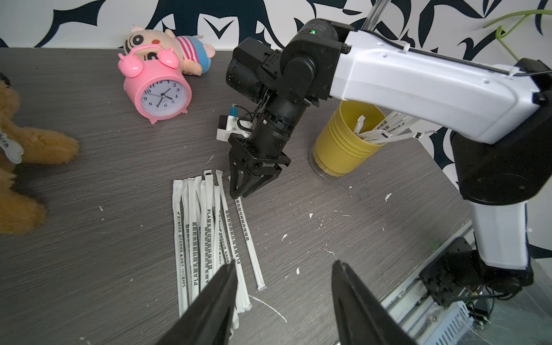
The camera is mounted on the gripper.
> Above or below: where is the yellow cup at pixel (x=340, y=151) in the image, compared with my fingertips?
above
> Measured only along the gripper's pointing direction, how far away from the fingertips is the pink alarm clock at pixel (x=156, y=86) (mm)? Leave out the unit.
312
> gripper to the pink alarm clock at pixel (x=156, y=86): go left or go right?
left
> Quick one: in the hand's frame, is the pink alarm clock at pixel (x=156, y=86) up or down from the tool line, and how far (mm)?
49 up
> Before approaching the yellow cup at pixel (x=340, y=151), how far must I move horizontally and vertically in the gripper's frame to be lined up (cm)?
11.7 to the right, 6.2 down
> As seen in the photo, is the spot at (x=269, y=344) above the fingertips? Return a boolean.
false
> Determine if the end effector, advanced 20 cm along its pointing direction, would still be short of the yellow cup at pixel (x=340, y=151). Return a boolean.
true
